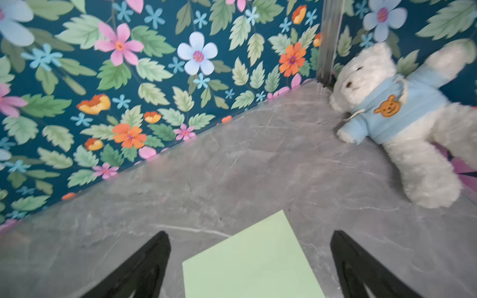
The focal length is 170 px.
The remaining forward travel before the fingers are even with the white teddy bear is 23.8 cm.
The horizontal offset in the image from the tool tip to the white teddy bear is 28.5 cm to the right.
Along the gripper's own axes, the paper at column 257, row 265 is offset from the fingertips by 1.8 cm to the right, 21.4 cm down and 10.9 cm forward.
